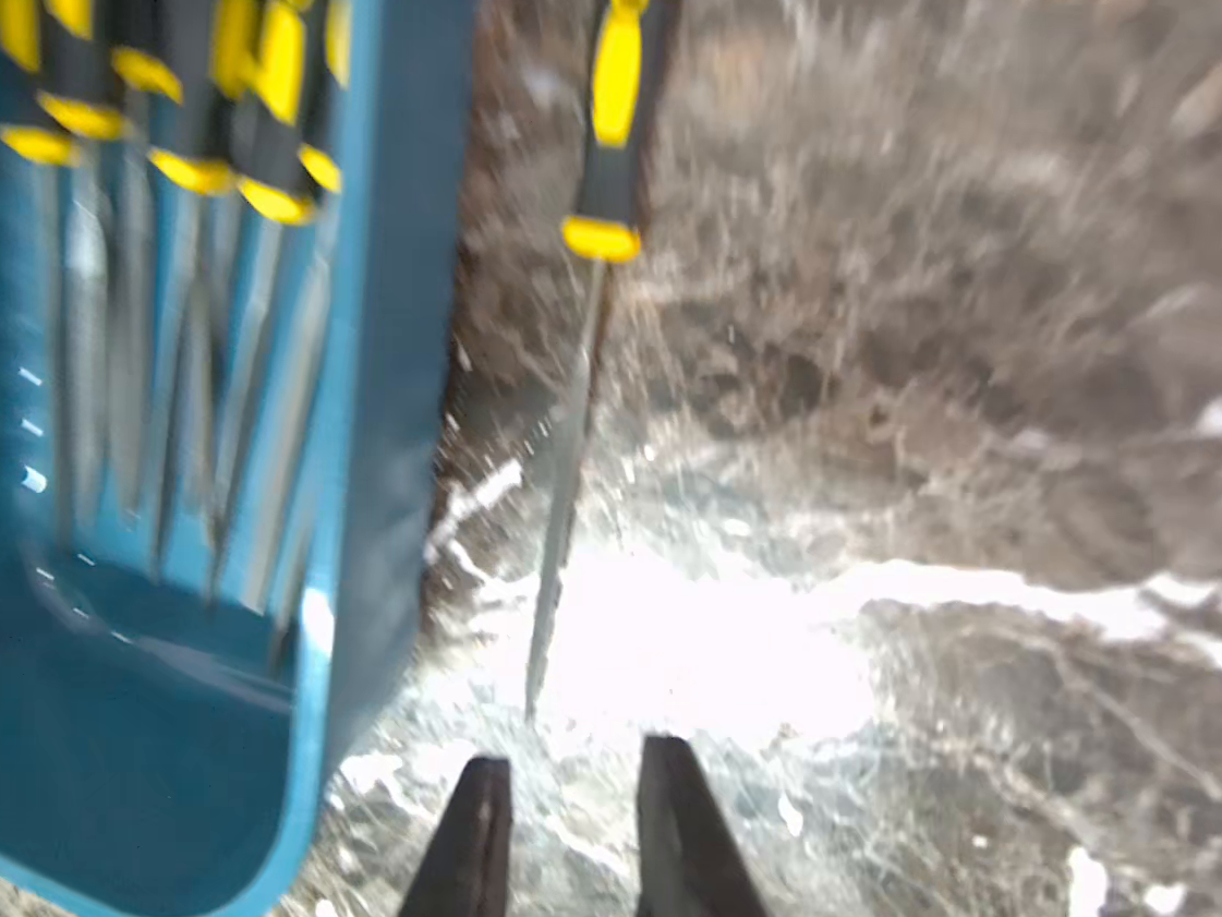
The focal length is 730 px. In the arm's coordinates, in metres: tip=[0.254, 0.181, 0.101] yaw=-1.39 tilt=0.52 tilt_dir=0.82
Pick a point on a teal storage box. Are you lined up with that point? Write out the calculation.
Teal storage box: at (75, 731)
Going straight down, the gripper lands at: (672, 588)
Offset right in the image ≈ -0.154 m
Offset up in the image ≈ -0.043 m
Image right, in the arm's axes = (cos(yaw), sin(yaw)) = (cos(-1.39), sin(-1.39)) = (0.180, -0.984)
Image up, in the arm's axes = (-sin(yaw), cos(yaw)) = (0.984, 0.180)
Move = offset right × image right + offset up × image up = -0.154 × (0.180, -0.984) + (-0.043) × (0.984, 0.180) = (-0.070, 0.144) m
New position = tip + move = (0.254, 0.181) + (-0.070, 0.144) = (0.184, 0.325) m
Distance to move = √((-0.070)² + 0.144²) = 0.160 m
Lined up (within 0.02 m)? 0.160 ≥ 0.02, so no
